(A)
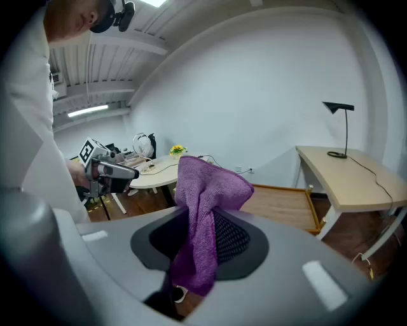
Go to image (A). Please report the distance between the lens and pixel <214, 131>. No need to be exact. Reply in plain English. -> Relative to the camera, pixel <214, 131> sits at a depth of 55 inches.
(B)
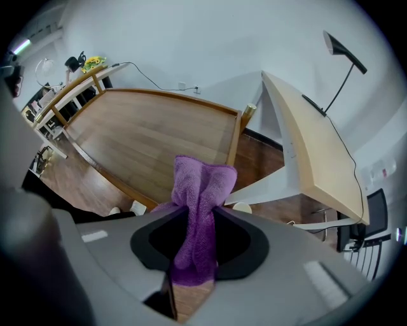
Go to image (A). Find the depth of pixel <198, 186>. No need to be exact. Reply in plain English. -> From the look of it, pixel <198, 186> is 4 inches from the camera.
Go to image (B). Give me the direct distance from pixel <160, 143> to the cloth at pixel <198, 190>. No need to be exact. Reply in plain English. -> The segment joining pixel <160, 143> and the cloth at pixel <198, 190> has a length of 5 inches.
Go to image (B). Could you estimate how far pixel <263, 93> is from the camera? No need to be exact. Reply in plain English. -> From the look of it, pixel <263, 93> is 26 inches from the camera.
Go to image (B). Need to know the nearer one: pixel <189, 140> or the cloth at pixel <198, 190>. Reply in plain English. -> Of pixel <189, 140> and the cloth at pixel <198, 190>, the shallower in depth is the cloth at pixel <198, 190>.
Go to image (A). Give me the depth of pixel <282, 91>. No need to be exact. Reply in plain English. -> The camera is separated from pixel <282, 91> by 29 inches.
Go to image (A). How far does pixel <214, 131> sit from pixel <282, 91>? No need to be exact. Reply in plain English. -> distance from pixel <282, 91> to pixel <214, 131> is roughly 40 inches
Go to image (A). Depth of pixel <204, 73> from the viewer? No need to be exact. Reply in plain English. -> From the look of it, pixel <204, 73> is 44 inches from the camera.
